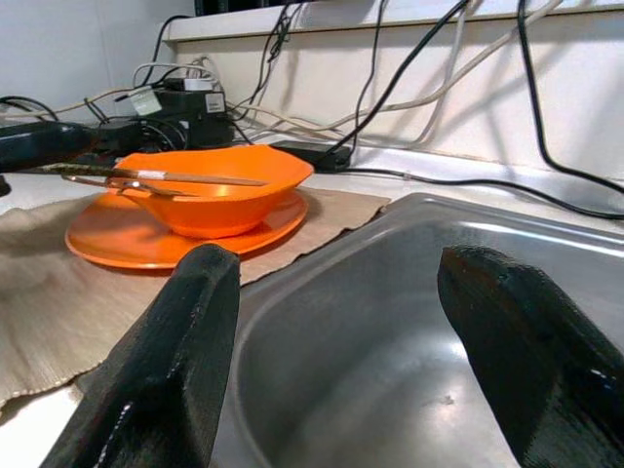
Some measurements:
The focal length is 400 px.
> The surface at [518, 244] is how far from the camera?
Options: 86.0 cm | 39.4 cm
39.4 cm
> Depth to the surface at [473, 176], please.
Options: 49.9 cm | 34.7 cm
49.9 cm
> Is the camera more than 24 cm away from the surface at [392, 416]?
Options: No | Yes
Yes
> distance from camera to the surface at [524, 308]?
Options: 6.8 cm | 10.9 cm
6.8 cm
